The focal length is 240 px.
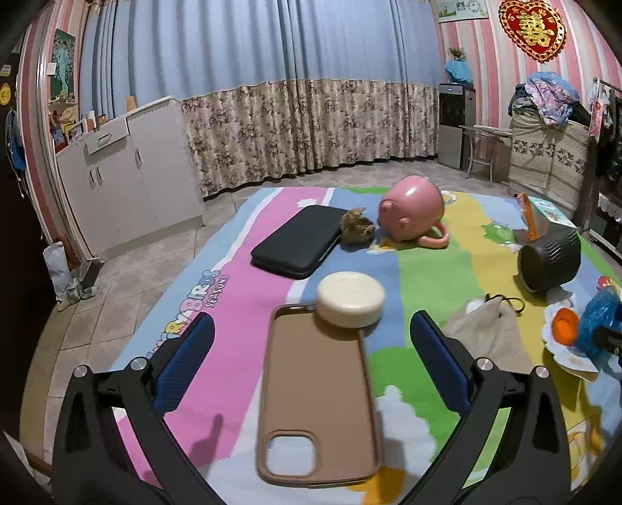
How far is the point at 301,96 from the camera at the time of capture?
1883 mm

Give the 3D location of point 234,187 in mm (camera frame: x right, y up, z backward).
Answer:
(-716, 558, -2122)

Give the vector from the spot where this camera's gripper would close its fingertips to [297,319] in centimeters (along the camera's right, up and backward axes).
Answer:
(-1.1, -2.8, -7.4)

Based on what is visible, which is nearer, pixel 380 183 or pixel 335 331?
pixel 335 331

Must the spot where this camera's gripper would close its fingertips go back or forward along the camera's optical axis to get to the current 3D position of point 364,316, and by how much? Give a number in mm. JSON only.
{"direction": "forward", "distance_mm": 49}

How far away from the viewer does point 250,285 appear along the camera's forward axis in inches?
9.64

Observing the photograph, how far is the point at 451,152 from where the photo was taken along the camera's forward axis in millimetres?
2311

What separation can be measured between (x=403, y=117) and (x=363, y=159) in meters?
0.719

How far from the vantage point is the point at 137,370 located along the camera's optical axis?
0.056 m

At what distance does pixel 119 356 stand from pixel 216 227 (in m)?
1.461

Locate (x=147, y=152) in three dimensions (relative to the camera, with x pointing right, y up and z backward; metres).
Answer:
(-1.015, 0.589, -1.150)

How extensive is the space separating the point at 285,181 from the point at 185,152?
1069 millimetres

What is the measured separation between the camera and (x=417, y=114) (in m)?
2.307

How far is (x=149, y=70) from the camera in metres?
1.201

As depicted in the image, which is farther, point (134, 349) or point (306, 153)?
point (306, 153)

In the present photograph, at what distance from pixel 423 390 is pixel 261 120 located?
2.220 m

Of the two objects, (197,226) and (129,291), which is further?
(197,226)

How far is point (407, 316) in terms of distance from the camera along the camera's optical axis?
19.4 centimetres

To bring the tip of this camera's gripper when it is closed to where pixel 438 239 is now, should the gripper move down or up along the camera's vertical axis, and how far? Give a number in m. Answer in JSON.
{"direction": "up", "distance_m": 0.045}

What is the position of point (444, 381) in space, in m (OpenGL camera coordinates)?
(0.050, -0.050, -0.068)

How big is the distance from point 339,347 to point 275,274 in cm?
11.6

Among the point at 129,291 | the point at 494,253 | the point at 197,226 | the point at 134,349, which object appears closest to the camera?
the point at 134,349

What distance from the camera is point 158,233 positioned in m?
1.442

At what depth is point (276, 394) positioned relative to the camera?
14.4 centimetres

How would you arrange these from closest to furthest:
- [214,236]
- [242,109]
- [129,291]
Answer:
1. [214,236]
2. [129,291]
3. [242,109]

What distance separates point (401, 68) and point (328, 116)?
1118 mm

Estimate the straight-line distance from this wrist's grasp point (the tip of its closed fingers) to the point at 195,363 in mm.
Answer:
68
